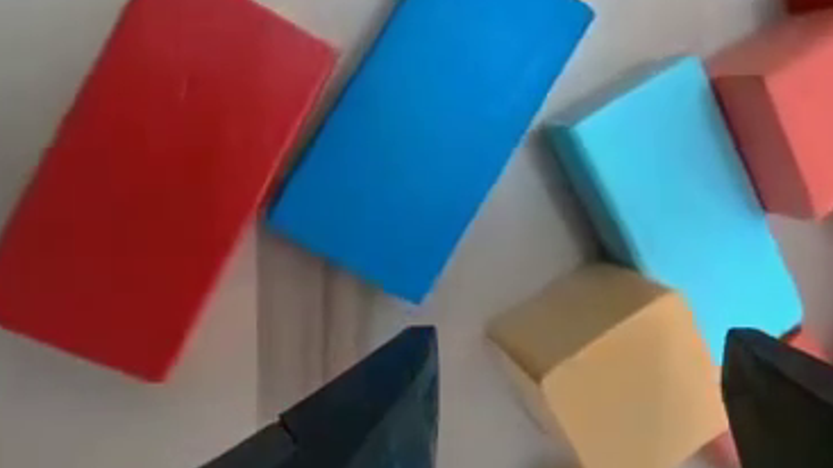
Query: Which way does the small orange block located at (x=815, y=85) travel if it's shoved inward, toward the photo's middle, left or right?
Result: left
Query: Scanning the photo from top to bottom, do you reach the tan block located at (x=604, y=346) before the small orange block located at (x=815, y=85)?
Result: no
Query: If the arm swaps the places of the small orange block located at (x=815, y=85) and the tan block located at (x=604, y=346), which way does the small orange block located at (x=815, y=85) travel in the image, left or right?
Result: left
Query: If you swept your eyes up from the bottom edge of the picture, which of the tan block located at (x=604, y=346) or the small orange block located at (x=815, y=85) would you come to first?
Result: the tan block
